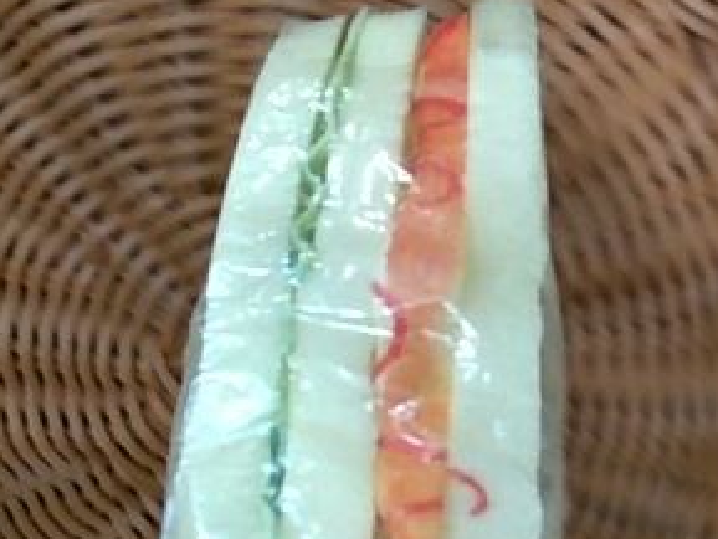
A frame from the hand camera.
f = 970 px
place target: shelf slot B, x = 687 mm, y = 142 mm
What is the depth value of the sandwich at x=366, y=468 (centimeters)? 12.3 cm
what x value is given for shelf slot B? The x value for shelf slot B is 687 mm.
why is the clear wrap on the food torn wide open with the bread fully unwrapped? It isn't unwrapped; the clear plastic is still covering the bread.
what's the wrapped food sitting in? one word Basket
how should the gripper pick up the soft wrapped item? Grip gently, don't squash the bread
